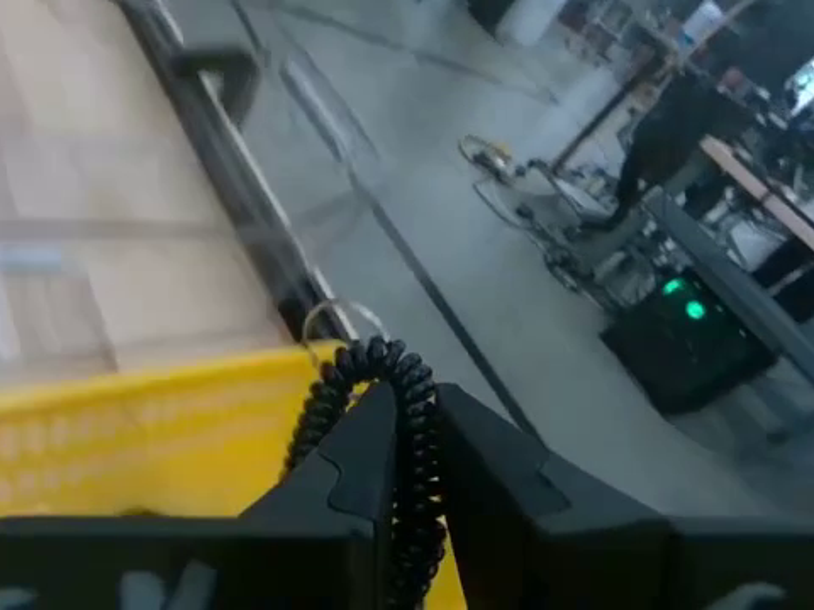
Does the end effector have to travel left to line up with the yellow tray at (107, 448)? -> Yes
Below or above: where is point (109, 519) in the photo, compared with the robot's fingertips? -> Below
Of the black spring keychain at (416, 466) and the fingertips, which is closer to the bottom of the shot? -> The black spring keychain at (416, 466)
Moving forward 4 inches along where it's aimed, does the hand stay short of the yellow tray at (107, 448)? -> No
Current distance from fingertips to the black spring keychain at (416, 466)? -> Approx. 0.6 inches
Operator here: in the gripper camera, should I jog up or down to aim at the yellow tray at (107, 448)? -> Down
